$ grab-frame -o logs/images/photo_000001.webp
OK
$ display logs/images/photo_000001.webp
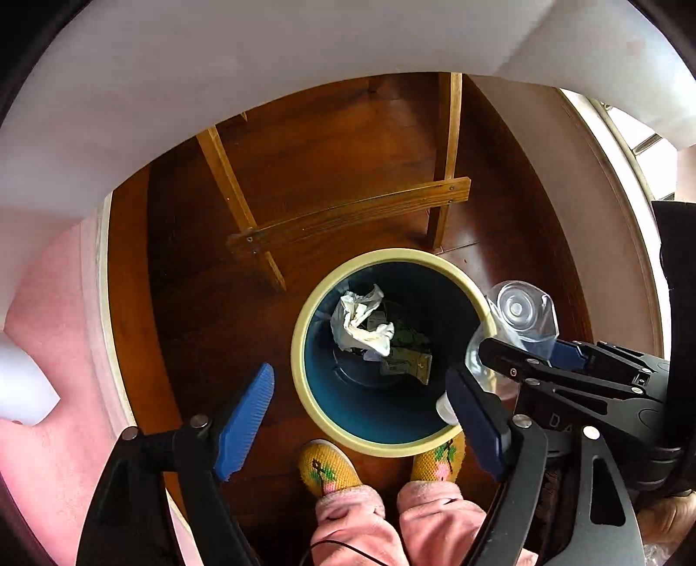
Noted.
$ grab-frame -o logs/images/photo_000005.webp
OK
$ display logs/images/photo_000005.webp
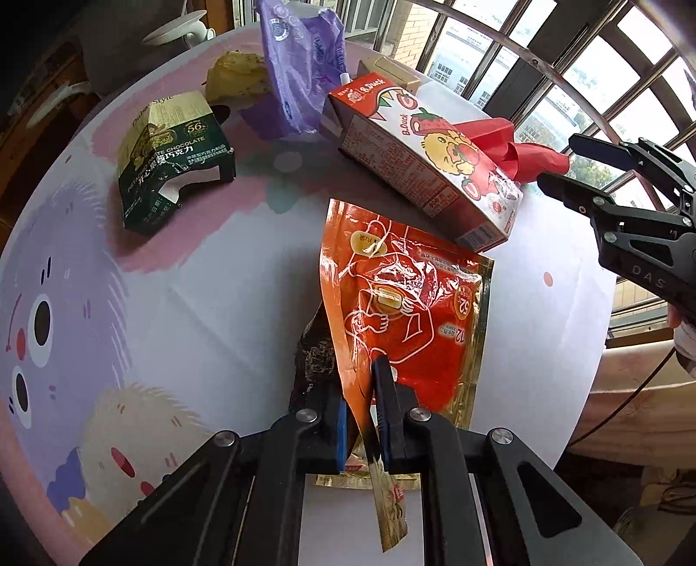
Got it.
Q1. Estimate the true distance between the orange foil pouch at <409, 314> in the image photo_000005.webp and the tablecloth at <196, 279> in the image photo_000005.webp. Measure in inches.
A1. 4.4

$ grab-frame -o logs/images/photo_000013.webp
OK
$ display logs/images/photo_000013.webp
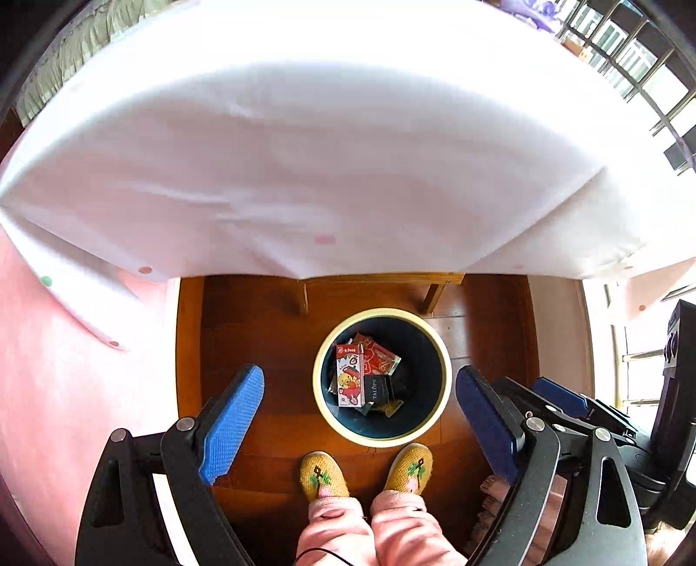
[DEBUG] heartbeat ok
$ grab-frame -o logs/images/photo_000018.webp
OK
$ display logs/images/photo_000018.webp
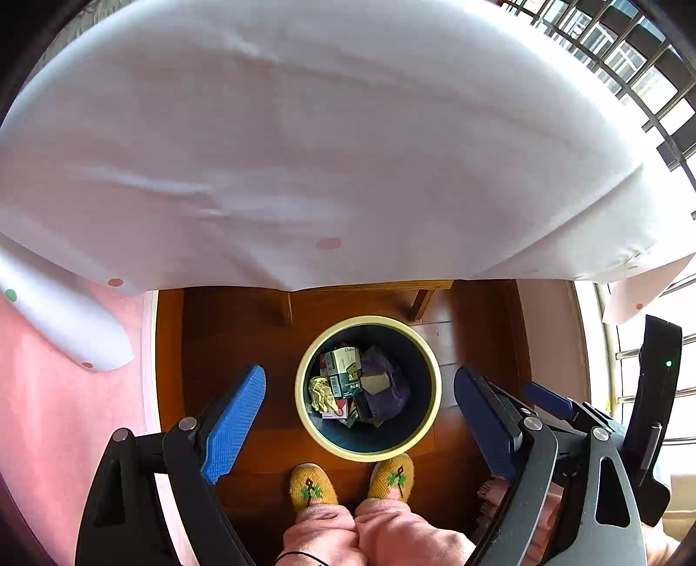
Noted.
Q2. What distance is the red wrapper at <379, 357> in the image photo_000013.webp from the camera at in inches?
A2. 22.7

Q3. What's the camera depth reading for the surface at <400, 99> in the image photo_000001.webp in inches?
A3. 24.5

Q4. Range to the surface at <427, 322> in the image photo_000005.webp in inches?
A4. 4.9

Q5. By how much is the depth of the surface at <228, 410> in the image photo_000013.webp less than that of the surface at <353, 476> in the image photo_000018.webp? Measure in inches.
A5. 20.3

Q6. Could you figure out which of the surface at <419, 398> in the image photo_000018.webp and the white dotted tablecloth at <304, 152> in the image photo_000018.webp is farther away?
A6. surface at <419, 398> in the image photo_000018.webp

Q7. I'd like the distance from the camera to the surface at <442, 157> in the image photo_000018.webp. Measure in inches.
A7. 2.4

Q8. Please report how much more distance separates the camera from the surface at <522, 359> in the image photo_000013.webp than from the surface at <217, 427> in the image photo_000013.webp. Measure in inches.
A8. 26.1

